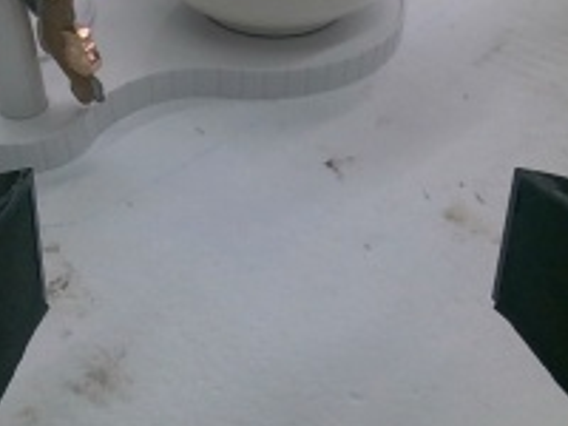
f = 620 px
<question>0.09 meters — is pixel (387, 262) closer than that to the camera? Reply YES or NO.</question>
<answer>NO</answer>
<question>what is distance of pixel (444, 359) to the camera</question>
<answer>Depth: 0.199 meters.</answer>
<question>Straight-line distance, pixel (387, 262) to pixel (103, 322)?</question>
<answer>It comes to 0.100 meters.</answer>
<question>Work out how far pixel (350, 83) is from the camera's viewpoint.</question>
<answer>Pixel (350, 83) sits about 0.300 meters away.</answer>
<question>Estimate the true distance between pixel (293, 46) and pixel (512, 112).</question>
<answer>Around 0.105 meters, point to point.</answer>
<question>Tell me how far into the scene pixel (293, 46) sits, measured from the camera.</question>
<answer>Roughly 0.294 meters.</answer>
